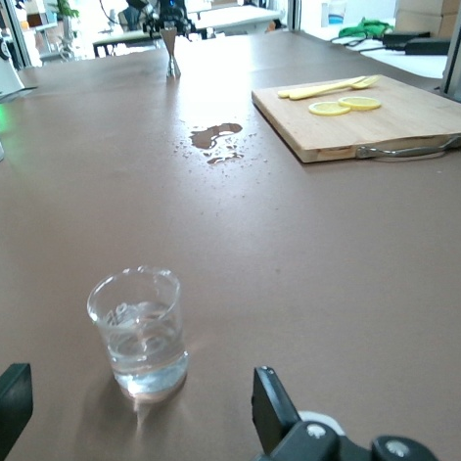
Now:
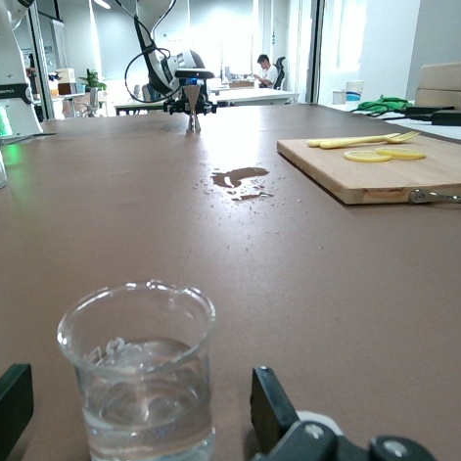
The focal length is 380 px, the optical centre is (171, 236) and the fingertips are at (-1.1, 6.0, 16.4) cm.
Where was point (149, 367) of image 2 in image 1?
[143, 324]
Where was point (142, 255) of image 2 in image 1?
[132, 225]
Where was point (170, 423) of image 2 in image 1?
[160, 351]
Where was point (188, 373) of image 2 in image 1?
[168, 321]
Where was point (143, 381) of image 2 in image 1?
[140, 330]
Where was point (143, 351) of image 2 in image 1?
[138, 310]
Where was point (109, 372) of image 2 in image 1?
[118, 328]
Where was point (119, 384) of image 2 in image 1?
[126, 333]
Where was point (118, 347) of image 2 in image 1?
[123, 309]
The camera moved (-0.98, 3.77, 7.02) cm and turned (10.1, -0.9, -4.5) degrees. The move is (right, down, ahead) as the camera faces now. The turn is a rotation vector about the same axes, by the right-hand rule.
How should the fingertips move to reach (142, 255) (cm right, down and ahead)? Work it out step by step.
In image 1: (132, 225)
Lens distortion: small
Corrected for the turn = (132, 225) rotated by (-10.1, 0.9, 4.5) degrees = (136, 289)
Shift in y = 289 - 255 = 34 px
Pixels from centre = 289 - 236 = 53 px
Depth = (focal length * move down - pixels from centre * move ahead) / shift = (380 * 3.77 - 53 * 7.02) / 34 = (1432.6 - 372.06) / 34 = 1060.54 / 34 = 31.2 cm
Right of the camera = (x - centre x) * depth / focal length = (142 - 171) * 31.2 / 380 = -2.4 cm
Down from the camera = (y - centre y) * depth / focal length = (255 - 236) * 31.2 / 380 = 1.6 cm
From the fingertips = (right, down, depth) - fingertips = (-2.4, 1.6, 31.2) - (-1.1, 6.0, 16.4) = (-1.3, -4.4, 14.8) cm
Would closing now pinch that exact spot? no
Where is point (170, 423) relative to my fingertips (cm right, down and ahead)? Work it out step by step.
In image 1: (160, 351)
Lens distortion: small
Corrected for the turn = (160, 351) rotated by (-10.1, 0.9, 4.5) degrees = (153, 428)
Shift in x = 153 - 170 = -17 px
Pixels from centre = 153 - 171 = -18 px
Depth = (focal length * move right - pixels from centre * move ahead) / shift = (380 * (-0.98) - (-18) * 7.02) / (-17) = (-372.4 - (-126.36)) / (-17) = -246.04 / (-17) = 14.5 cm
Right of the camera = (x - centre x) * depth / focal length = (170 - 171) * 14.5 / 380 = 0.0 cm
Down from the camera = (y - centre y) * depth / focal length = (423 - 236) * 14.5 / 380 = 7.1 cm
From the fingertips = (right, down, depth) - fingertips = (0.0, 7.1, 14.5) - (-1.1, 6.0, 16.4) = (1.1, 1.1, -1.9) cm
Would closing now pinch that exact spot? yes
